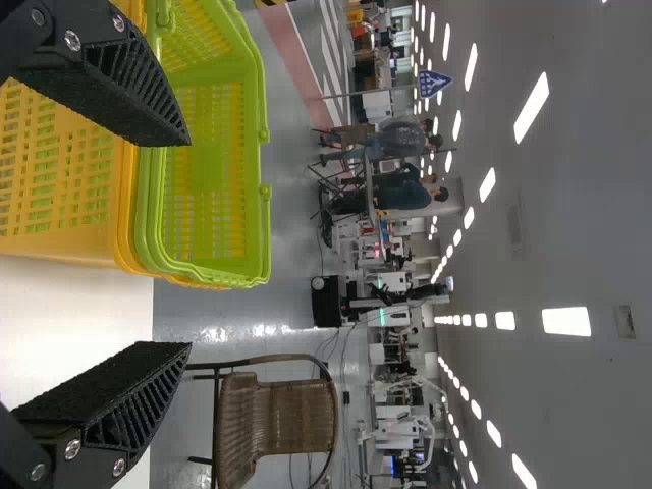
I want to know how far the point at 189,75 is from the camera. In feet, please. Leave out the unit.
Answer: 2.0
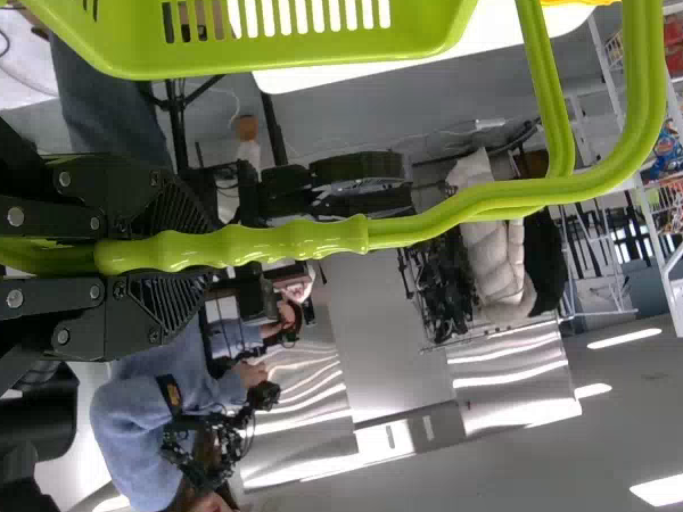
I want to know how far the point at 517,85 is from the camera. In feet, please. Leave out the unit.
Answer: 9.0
